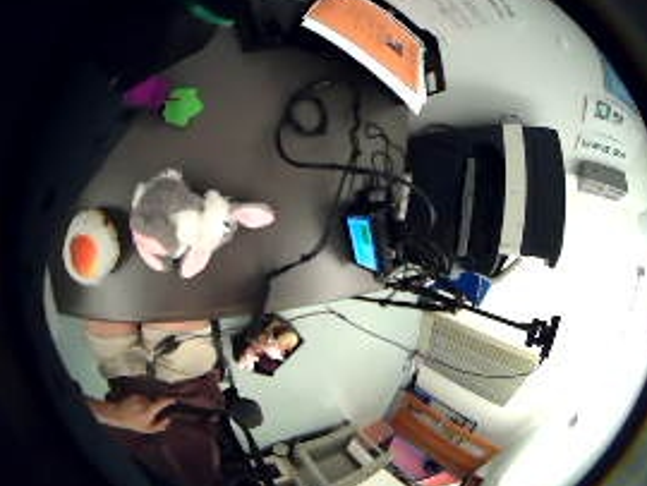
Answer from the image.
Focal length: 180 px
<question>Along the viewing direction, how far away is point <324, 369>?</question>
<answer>approximately 1.532 m</answer>
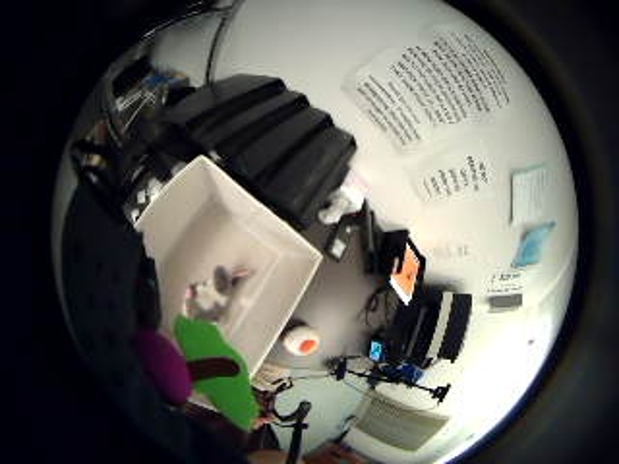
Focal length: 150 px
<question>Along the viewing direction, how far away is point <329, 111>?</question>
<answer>approximately 0.410 m</answer>
